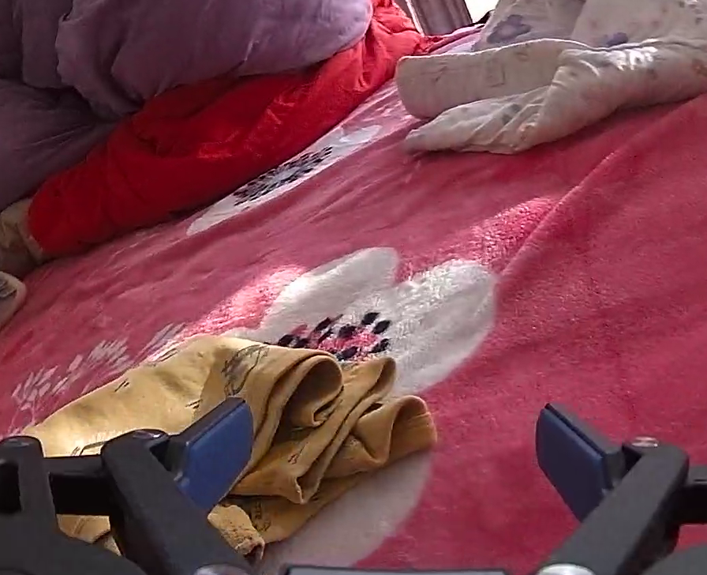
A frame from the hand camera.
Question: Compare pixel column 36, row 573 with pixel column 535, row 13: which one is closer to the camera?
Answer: pixel column 36, row 573

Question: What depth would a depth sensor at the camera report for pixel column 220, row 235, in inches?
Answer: 21 inches

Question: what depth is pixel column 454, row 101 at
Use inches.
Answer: 21 inches

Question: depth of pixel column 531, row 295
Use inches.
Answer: 11 inches

